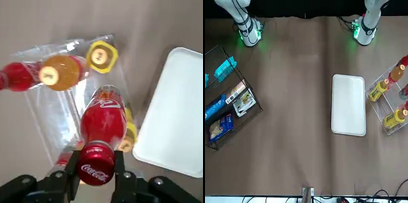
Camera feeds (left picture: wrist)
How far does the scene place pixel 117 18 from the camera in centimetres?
52.6

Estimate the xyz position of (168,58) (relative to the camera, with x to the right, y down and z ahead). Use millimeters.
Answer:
(200, -128, 534)

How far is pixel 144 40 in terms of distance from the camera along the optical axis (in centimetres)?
53.2

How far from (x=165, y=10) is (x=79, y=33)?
0.253 metres

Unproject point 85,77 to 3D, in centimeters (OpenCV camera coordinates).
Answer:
(-3.6, -5.3, 40.6)

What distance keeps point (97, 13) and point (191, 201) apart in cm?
53.9

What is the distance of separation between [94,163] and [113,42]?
0.466m

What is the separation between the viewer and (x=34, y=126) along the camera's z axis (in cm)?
62.0

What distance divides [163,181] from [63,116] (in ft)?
1.349

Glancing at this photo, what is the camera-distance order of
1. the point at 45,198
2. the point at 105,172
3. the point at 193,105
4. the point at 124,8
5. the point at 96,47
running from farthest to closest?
the point at 193,105 → the point at 124,8 → the point at 96,47 → the point at 105,172 → the point at 45,198

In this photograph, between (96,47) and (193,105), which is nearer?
(96,47)

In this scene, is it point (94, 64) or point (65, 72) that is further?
point (94, 64)

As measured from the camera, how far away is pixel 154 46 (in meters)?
0.534

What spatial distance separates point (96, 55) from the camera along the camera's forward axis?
340 millimetres

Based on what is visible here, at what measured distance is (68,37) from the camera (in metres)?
0.548

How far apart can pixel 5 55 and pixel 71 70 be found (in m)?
0.363

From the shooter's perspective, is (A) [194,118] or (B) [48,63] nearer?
(B) [48,63]

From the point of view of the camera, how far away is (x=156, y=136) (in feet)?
1.930

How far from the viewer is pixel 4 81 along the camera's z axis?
0.843ft

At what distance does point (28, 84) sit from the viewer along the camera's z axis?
12.29 inches

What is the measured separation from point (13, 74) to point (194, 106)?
509 mm

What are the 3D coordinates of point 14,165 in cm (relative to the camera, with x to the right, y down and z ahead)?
(-30.9, 22.7, 65.9)

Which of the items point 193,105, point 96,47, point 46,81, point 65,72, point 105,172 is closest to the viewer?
point 105,172
